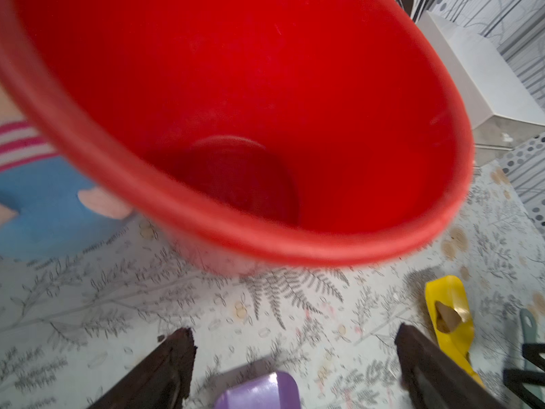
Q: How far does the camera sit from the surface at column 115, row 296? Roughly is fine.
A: 0.19 m.
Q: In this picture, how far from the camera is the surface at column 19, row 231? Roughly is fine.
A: 0.14 m.
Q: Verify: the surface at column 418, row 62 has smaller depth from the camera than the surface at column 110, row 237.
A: Yes.
